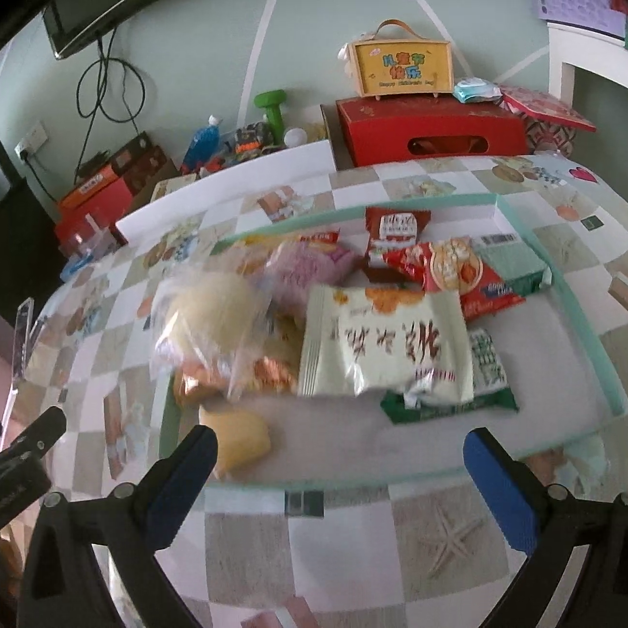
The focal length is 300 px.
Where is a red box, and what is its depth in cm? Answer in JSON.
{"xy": [430, 131], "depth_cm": 38.9}
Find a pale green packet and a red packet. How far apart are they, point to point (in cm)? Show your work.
Pale green packet: pixel (386, 348), depth ≈ 14.7 cm
Red packet: pixel (454, 271), depth ≈ 16.4 cm
Offset across the image ≈ 6.4 cm
Depth offset = 16.4 - 14.7 = 1.7 cm
Distance = sqrt(offset across the image^2 + depth offset^2) = sqrt(6.4^2 + 1.7^2) = 6.6 cm
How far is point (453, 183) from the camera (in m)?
0.30
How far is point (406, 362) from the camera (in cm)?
14.2
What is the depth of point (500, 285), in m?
0.17
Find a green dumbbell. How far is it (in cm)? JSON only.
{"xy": [275, 109], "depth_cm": 49.8}
